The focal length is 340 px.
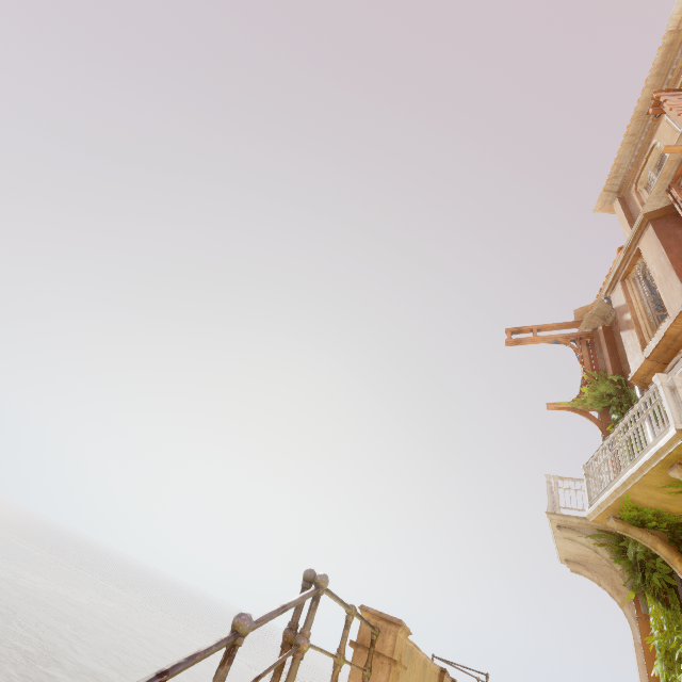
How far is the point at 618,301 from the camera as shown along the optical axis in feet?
35.8

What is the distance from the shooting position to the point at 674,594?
270 inches

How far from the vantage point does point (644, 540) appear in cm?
650

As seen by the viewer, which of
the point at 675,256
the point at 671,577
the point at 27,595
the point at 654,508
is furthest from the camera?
the point at 27,595

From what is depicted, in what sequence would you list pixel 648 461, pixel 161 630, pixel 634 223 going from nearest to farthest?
pixel 648 461
pixel 634 223
pixel 161 630

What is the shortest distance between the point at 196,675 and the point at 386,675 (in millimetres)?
66553

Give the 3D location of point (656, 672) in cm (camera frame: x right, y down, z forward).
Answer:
(612, 643, 661)

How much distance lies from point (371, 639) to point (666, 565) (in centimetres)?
730

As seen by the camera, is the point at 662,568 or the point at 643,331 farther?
the point at 643,331

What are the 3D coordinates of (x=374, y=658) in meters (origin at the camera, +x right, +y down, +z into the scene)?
(0.38, 3.55, 3.81)

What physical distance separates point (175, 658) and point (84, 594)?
32752 mm

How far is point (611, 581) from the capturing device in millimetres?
9914

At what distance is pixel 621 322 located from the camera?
10.5 metres

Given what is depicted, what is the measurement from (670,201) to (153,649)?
76128 millimetres

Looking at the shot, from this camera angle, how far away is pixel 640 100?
37.1 feet

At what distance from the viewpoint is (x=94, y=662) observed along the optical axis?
1379 inches

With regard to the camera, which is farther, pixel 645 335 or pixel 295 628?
pixel 645 335

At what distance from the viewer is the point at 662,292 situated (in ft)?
28.0

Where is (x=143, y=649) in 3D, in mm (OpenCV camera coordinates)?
(-28387, 44301, 48969)

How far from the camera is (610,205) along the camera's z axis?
13539 millimetres

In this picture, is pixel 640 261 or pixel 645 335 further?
pixel 640 261

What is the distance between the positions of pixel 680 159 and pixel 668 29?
4.52m

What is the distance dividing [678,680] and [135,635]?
248 feet
